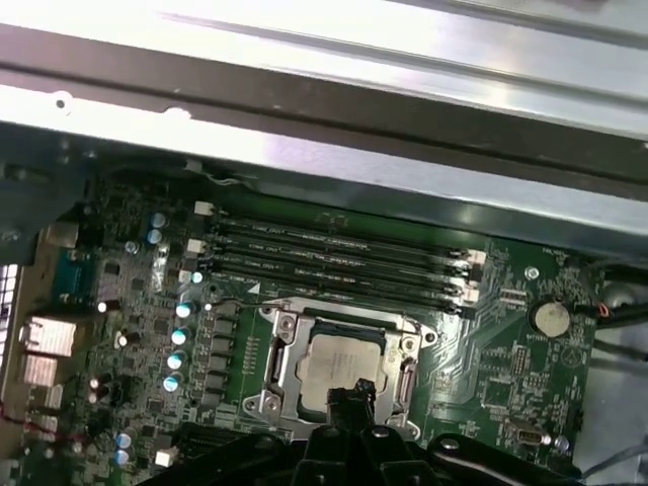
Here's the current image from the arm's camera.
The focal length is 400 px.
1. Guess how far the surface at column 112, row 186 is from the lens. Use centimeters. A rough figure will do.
About 23 cm.
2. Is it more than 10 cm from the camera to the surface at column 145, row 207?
Yes.
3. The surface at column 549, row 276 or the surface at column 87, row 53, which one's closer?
The surface at column 87, row 53.
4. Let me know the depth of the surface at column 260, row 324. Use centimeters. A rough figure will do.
About 23 cm.
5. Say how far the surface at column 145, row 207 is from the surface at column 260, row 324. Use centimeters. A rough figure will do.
About 9 cm.
